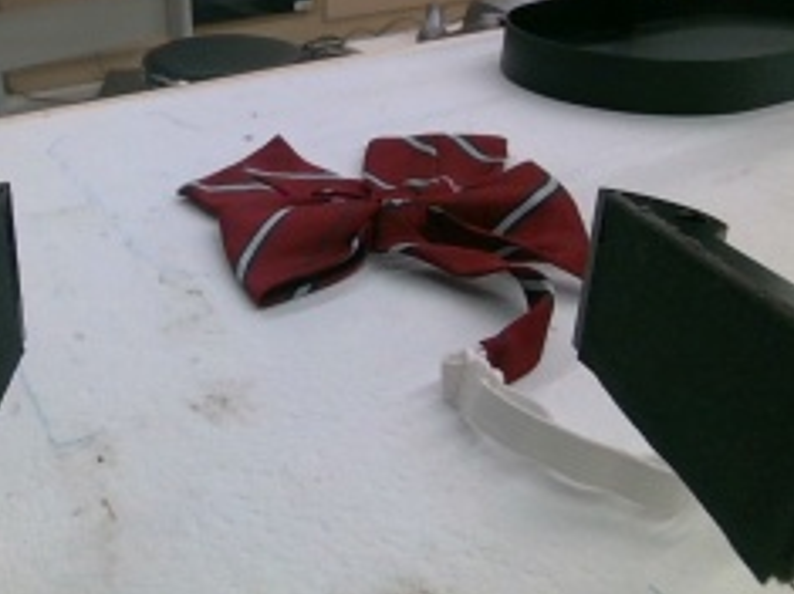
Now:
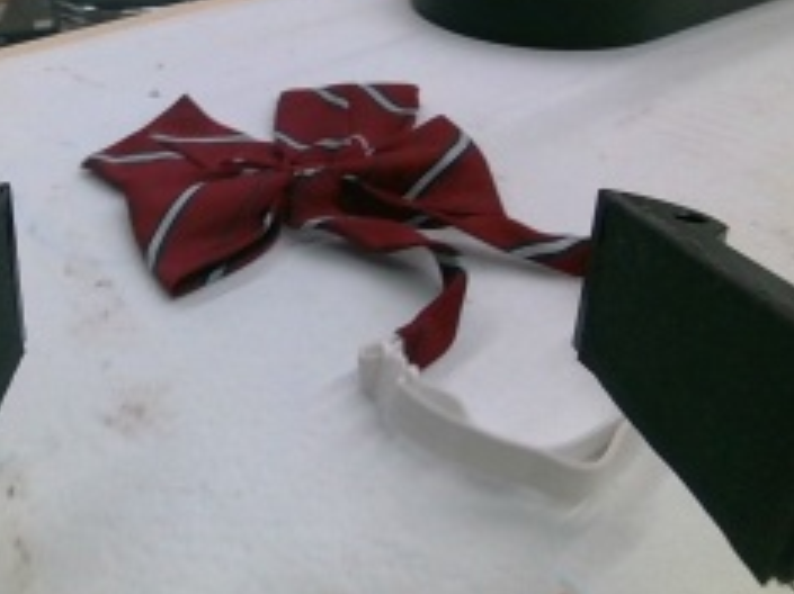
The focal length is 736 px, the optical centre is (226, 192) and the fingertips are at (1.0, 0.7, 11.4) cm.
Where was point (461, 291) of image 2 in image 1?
[546, 314]
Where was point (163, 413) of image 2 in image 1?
[247, 404]
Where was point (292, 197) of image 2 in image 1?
[379, 224]
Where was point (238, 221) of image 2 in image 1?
[326, 242]
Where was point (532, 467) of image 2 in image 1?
[618, 470]
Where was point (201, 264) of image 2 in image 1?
[288, 278]
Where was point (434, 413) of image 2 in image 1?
[517, 410]
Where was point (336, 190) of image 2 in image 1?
[422, 220]
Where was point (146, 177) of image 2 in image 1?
[239, 203]
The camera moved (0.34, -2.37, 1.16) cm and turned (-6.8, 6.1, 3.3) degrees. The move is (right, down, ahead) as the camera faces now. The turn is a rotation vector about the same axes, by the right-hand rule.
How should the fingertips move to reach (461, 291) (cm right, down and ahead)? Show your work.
In image 1: (546, 314)
Lens distortion: small
Without the rotation = (546, 314) rotated by (6.8, -6.1, -3.3) degrees = (457, 207)
Shift in y = 207 − 291 = -84 px
Pixels from centre = 207 − 192 = 15 px
Depth = (focal length × move down − pixels from centre × move ahead) ÷ shift = (736 × (-2.37) − 15 × 1.16) ÷ (-84) = (-1744.32 − 17.4) ÷ (-84) = -1761.72 ÷ (-84) = 21.0 cm
Right of the camera = (x − centre x) × depth ÷ focal length = (461 − 226) × 21.0 ÷ 736 = 6.7 cm
Down from the camera = (y − centre y) × depth ÷ focal length = (291 − 192) × 21.0 ÷ 736 = 2.8 cm
From the fingertips = (right, down, depth) − fingertips = (6.7, 2.8, 21.0) − (1.0, 0.7, 11.4) = (5.7, 2.1, 9.6) cm
Is that point where the fingertips would close? no
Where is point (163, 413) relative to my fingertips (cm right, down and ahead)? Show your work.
In image 1: (247, 404)
Lens distortion: small
Without the rotation = (247, 404) rotated by (6.8, -6.1, -3.3) degrees = (178, 313)
Shift in y = 313 − 413 = -100 px
Pixels from centre = 313 − 192 = 121 px
Depth = (focal length × move down − pixels from centre × move ahead) ÷ shift = (736 × (-2.37) − 121 × 1.16) ÷ (-100) = (-1744.32 − 140.36) ÷ (-100) = -1884.68 ÷ (-100) = 18.8 cm
Right of the camera = (x − centre x) × depth ÷ focal length = (163 − 226) × 18.8 ÷ 736 = -1.6 cm
Down from the camera = (y − centre y) × depth ÷ focal length = (413 − 192) × 18.8 ÷ 736 = 5.6 cm
From the fingertips = (right, down, depth) − fingertips = (-1.6, 5.6, 18.8) − (1.0, 0.7, 11.4) = (-2.6, 4.9, 7.4) cm
Is that point where the fingertips would close? no
